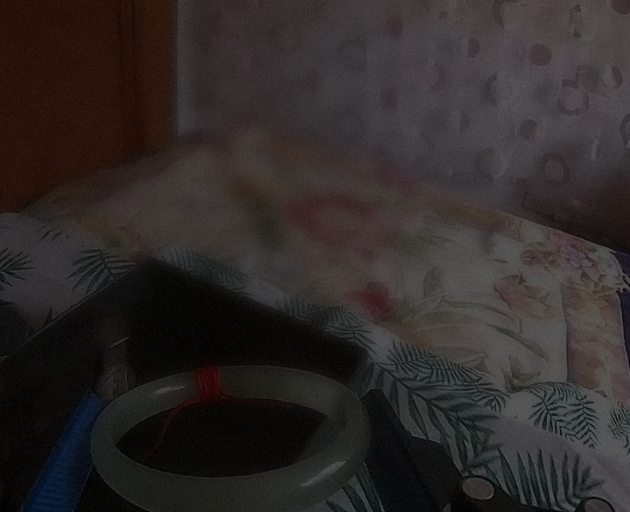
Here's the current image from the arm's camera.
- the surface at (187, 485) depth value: 0.07 metres
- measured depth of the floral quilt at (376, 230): 1.01 metres
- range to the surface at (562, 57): 1.47 metres
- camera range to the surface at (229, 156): 1.19 metres
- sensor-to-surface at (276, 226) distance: 0.95 metres
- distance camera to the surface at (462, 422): 0.23 metres
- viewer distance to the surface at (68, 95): 0.96 metres
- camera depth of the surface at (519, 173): 1.76 metres
